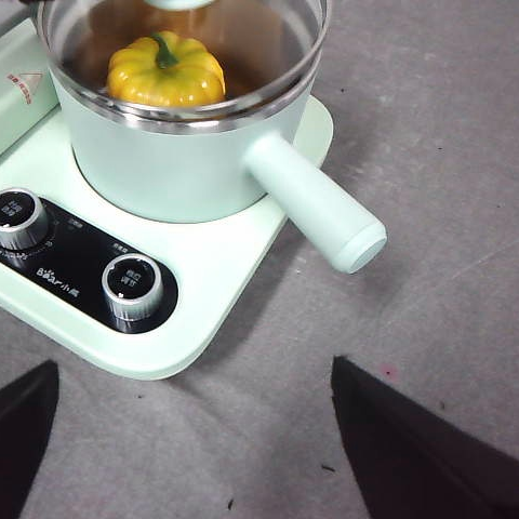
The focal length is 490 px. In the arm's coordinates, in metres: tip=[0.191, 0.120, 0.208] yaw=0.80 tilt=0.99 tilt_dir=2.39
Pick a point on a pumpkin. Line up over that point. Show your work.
Pumpkin: at (165, 70)
Where the gripper would land: (200, 503)
Offset right in the picture ≈ -0.021 m
Offset up in the picture ≈ 0.231 m
Picture right, in the arm's axes = (cos(yaw), sin(yaw)) = (cos(0.80), sin(0.80)) = (0.697, 0.717)
Picture up, in the arm's axes = (-sin(yaw), cos(yaw)) = (-0.717, 0.697)
Move = offset right · picture right + offset up · picture up = -0.021 · (0.697, 0.717) + 0.231 · (-0.717, 0.697) = (-0.180, 0.146) m
New position = tip + move = (0.191, 0.120) + (-0.180, 0.146) = (0.011, 0.266) m
Length of the move = √((-0.180)² + 0.146²) = 0.232 m
Lined up before moving (within 0.02 m)? 0.232 ≥ 0.02, so no
